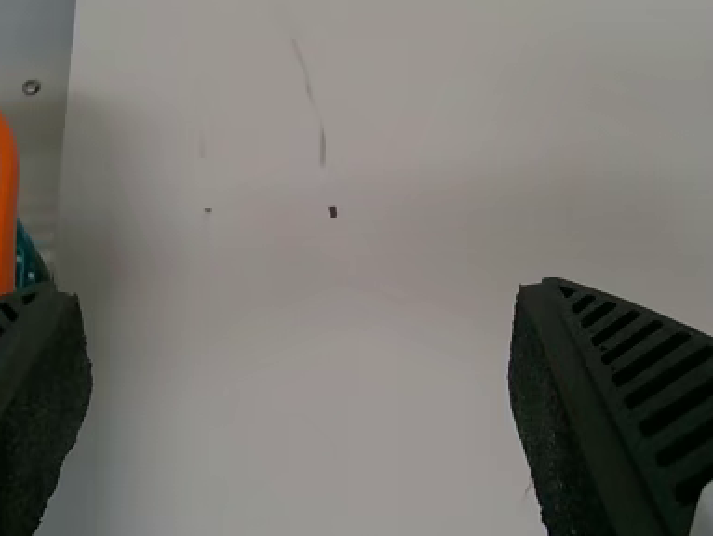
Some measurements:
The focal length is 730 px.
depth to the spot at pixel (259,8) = 38.6 cm
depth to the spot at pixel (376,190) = 34.4 cm
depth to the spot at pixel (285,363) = 31.1 cm
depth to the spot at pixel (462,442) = 30.0 cm
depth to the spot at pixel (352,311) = 32.1 cm
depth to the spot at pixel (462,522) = 28.8 cm
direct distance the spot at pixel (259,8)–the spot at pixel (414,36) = 8.5 cm
